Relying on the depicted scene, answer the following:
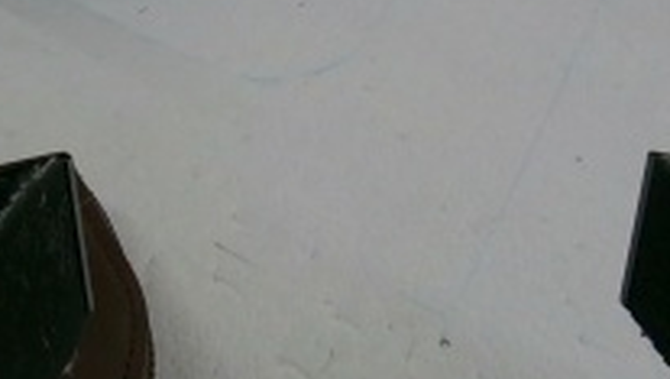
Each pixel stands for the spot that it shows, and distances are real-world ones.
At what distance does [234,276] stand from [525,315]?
78mm

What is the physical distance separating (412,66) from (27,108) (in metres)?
0.130

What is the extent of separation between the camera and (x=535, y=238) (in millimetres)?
206

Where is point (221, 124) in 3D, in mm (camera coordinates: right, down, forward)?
(-36, -20, 223)

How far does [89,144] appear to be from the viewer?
211 millimetres

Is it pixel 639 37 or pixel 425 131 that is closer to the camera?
pixel 425 131

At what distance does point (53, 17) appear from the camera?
0.823 ft

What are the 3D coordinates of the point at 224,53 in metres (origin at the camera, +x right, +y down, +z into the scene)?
(-0.039, -0.047, 0.247)

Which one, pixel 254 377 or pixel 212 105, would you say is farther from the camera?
pixel 212 105

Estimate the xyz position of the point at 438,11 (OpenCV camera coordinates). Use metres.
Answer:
(0.040, -0.068, 0.279)

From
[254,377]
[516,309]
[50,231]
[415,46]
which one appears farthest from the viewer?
[415,46]

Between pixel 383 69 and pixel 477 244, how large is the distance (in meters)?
0.079

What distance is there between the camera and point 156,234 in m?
0.191

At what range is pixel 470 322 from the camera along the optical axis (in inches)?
7.25

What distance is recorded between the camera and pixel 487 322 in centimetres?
18.5

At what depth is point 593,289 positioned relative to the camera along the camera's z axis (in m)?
0.196

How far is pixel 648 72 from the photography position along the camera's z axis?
0.267 metres

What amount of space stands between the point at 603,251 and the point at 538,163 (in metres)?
0.036

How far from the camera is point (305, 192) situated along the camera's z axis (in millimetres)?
208

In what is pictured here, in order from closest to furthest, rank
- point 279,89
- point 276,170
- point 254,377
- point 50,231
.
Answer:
point 50,231 < point 254,377 < point 276,170 < point 279,89

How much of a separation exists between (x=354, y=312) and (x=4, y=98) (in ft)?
0.431

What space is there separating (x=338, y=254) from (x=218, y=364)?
4.6cm

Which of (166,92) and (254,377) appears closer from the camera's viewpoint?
(254,377)
